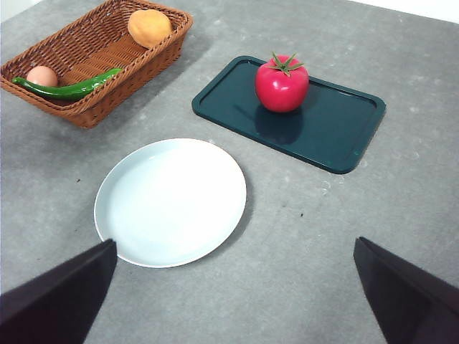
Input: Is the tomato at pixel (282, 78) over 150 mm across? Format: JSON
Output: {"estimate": false}
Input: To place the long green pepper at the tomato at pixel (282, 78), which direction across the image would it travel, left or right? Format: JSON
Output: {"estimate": "right"}
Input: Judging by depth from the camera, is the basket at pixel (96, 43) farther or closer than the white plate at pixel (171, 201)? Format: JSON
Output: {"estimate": "farther"}
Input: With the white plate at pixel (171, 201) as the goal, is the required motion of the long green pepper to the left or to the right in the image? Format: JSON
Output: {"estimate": "right"}
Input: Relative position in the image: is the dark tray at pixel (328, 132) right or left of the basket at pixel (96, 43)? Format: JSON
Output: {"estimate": "right"}
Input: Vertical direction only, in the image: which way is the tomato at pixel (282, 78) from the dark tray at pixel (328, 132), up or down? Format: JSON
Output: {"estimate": "up"}
